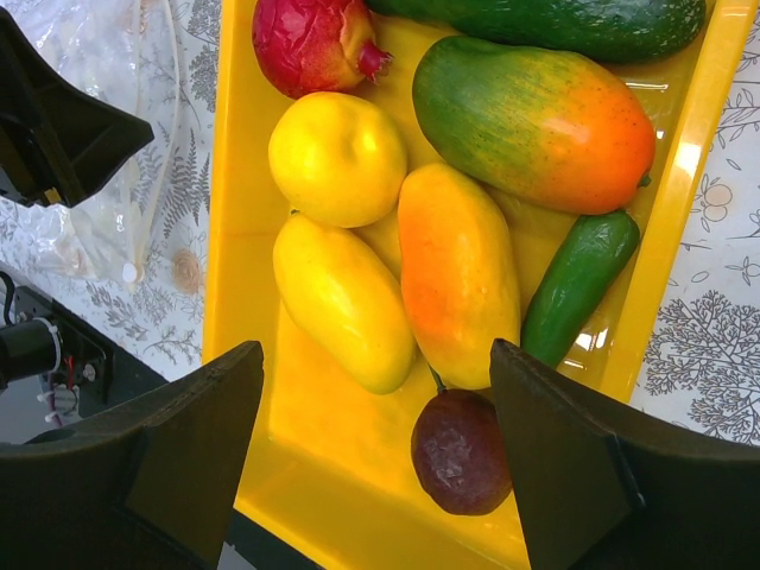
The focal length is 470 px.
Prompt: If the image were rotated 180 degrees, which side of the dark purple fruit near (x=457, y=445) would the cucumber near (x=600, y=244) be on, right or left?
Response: left

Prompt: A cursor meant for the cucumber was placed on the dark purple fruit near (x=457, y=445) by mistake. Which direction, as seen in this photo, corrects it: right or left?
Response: right

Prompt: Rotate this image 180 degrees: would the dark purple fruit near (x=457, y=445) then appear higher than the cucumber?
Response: yes

